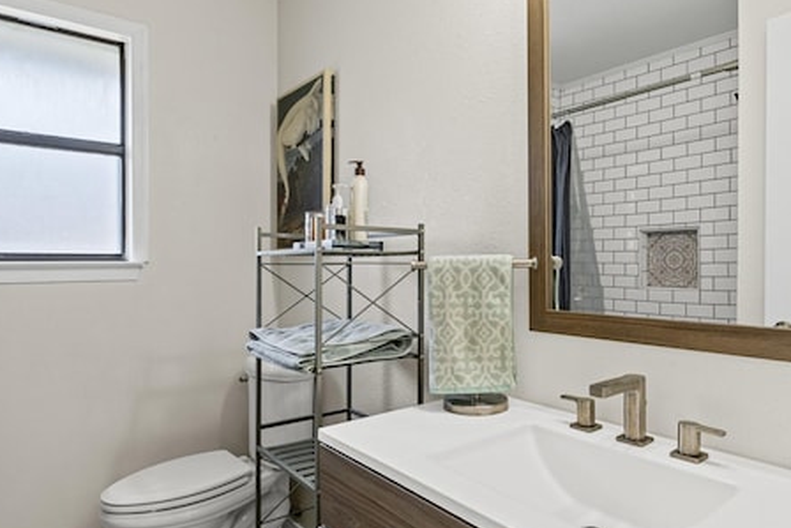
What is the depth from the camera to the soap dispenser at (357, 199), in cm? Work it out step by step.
Edges: (359, 159), (357, 239)
Real size across the line of sight: about 26.0 cm
Size in the image = sqrt((359 - 357)^2 + (239 - 159)^2) = 80 px
Focal length: about 550 px
Depth = focal length * real size / size in the image = 550 * 26.0 / 80 = 178.8 cm
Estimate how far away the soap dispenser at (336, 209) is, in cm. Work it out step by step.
Edges: (338, 183), (336, 242)
Real size across the line of sight: about 18.5 cm
Size in the image = sqrt((338 - 336)^2 + (242 - 183)^2) = 59 px
Depth = focal length * real size / size in the image = 550 * 18.5 / 59 = 172.5 cm
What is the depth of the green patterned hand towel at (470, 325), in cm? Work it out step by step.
Edges: (468, 254), (471, 394)
Real size across the line of sight: about 33.9 cm
Size in the image = sqrt((471 - 468)^2 + (394 - 254)^2) = 140 px
Depth = focal length * real size / size in the image = 550 * 33.9 / 140 = 133.2 cm
